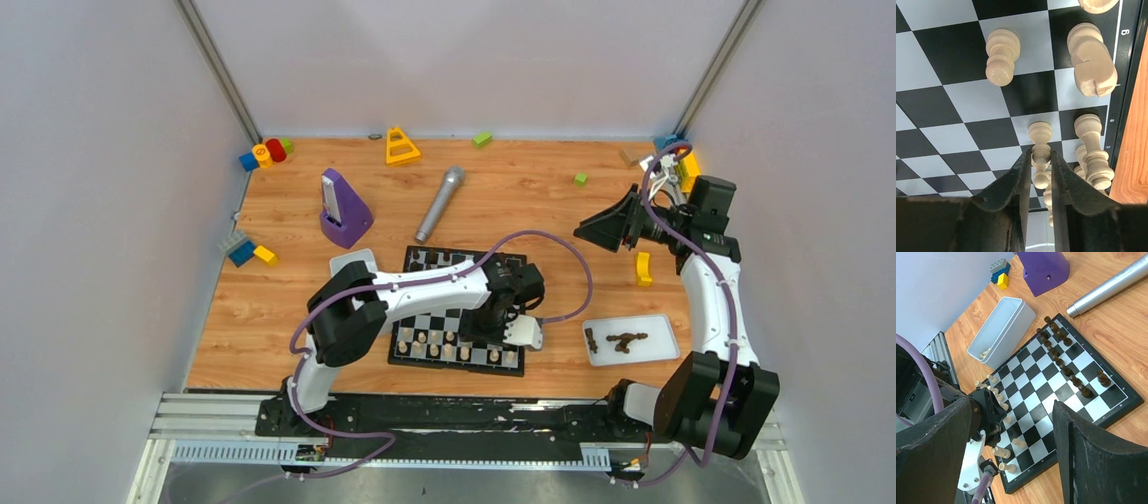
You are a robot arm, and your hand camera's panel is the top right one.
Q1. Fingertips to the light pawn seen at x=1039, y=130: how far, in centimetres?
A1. 1.6 centimetres.

